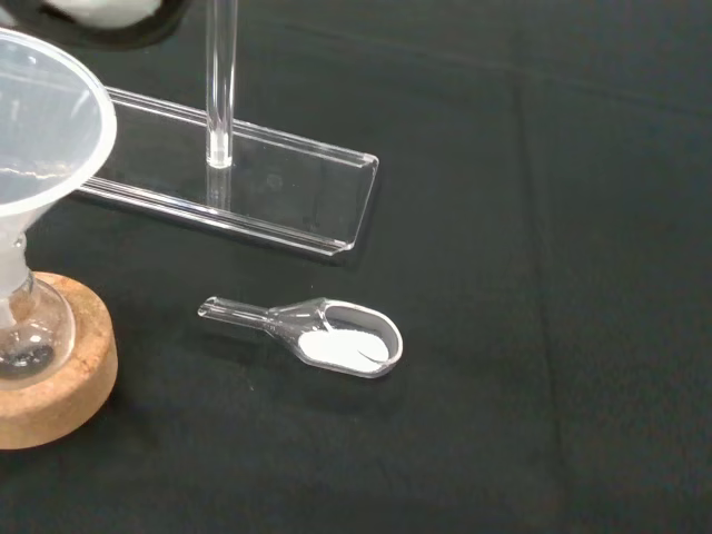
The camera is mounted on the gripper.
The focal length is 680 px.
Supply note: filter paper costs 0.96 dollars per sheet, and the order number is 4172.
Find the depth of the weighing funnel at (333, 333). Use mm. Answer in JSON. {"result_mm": 347}
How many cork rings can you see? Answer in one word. One
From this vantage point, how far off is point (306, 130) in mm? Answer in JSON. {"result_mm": 484}
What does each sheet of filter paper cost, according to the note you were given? Each sheet of filter paper costs 0.96 dollars.
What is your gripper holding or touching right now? Nothing that can be seen
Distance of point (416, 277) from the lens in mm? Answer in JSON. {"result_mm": 406}
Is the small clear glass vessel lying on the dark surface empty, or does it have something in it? It has some white powder in it.
